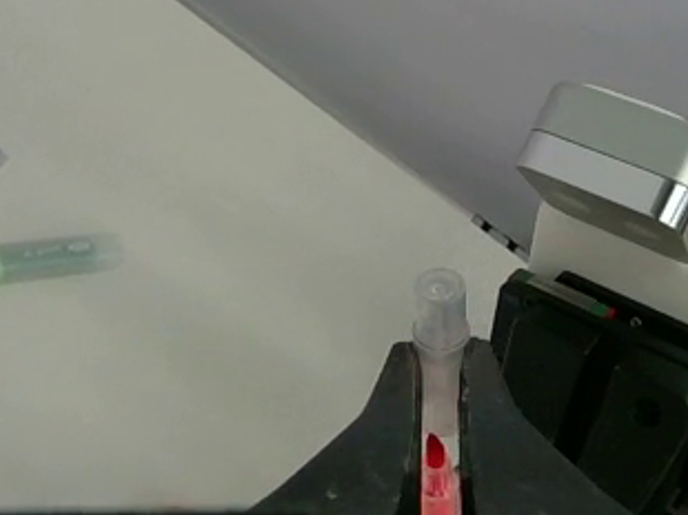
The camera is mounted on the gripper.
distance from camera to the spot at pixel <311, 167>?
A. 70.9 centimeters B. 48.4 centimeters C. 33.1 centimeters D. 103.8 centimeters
A
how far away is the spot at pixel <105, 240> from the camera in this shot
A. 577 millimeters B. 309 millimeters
A
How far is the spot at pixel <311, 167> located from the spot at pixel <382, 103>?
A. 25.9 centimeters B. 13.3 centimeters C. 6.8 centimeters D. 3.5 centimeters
B
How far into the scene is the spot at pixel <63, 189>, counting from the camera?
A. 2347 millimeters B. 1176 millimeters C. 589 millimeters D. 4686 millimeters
C
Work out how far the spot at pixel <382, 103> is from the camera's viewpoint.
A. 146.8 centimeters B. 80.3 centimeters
B
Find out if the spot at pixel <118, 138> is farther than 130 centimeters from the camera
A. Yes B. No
B
